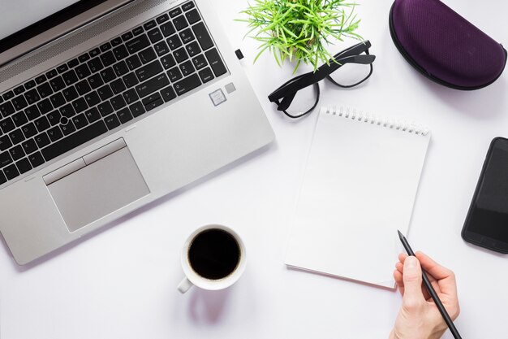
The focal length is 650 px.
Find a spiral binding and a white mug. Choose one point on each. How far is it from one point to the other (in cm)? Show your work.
Spiral binding: at (377, 120), depth ≈ 88.1 cm
White mug: at (205, 281), depth ≈ 84.3 cm
Offset across the image ≈ 31.2 cm
Depth offset = 88.1 − 84.3 = 3.8 cm
Total distance = √(offset across the image² + depth offset²) = √(31.2² + 3.8²) = 31.4 cm
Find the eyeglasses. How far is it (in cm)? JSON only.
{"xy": [323, 73], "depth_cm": 86.6}
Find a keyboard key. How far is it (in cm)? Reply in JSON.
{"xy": [152, 85], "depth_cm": 82.9}
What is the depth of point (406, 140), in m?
0.884
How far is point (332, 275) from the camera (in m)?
0.887
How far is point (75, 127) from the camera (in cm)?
83.4
